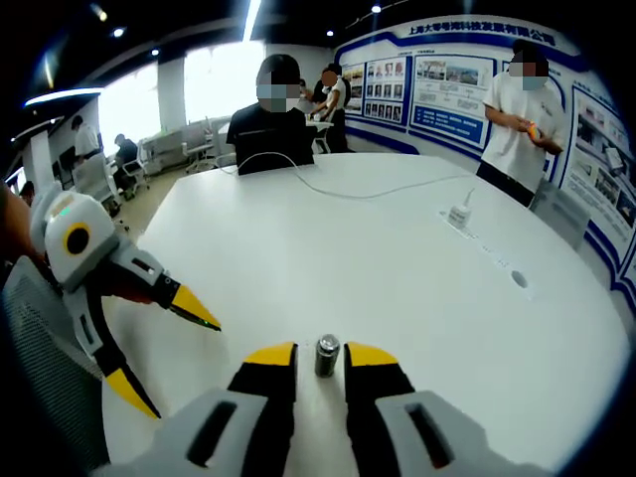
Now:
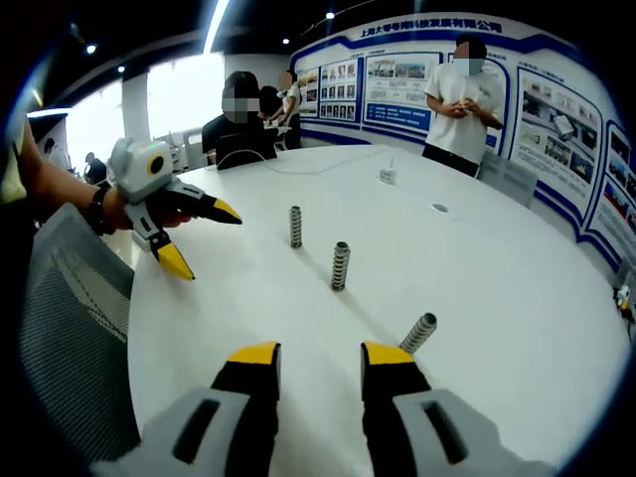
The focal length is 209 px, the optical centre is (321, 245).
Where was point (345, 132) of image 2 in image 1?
[390, 134]
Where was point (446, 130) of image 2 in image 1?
[505, 150]
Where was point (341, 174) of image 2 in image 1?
[397, 204]
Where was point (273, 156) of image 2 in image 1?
[309, 161]
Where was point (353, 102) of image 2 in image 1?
[400, 103]
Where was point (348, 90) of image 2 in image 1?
[395, 90]
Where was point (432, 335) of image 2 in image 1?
out of view
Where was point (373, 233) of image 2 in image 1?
[444, 345]
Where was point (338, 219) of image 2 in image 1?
[395, 309]
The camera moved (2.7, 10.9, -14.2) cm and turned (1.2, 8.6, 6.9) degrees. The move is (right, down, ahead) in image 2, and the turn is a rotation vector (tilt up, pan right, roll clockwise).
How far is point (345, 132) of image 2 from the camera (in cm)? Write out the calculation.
Match in image 1: (390, 134)
Lens distortion: too large to triangulate
Estimated depth ≈ 304.6 cm
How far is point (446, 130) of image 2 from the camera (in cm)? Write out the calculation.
Match in image 1: (505, 150)
Lens distortion: too large to triangulate
Estimated depth ≈ 98.6 cm
